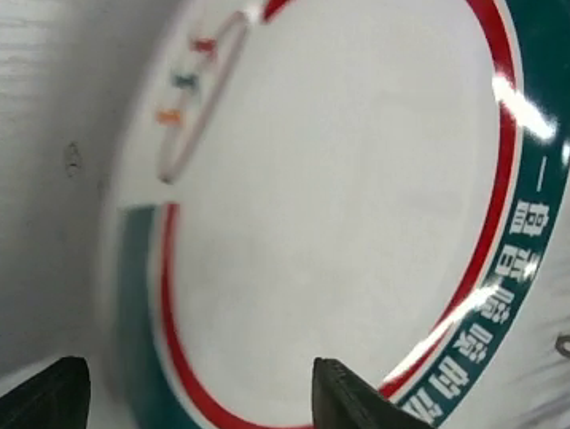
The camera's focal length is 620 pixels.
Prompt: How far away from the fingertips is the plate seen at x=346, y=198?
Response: Approximately 75 millimeters.

